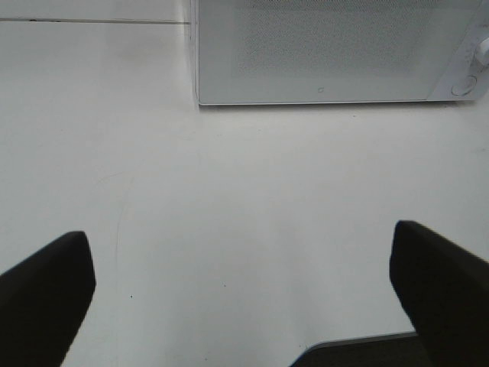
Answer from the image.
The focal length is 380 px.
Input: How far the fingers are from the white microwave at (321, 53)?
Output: 42.2cm
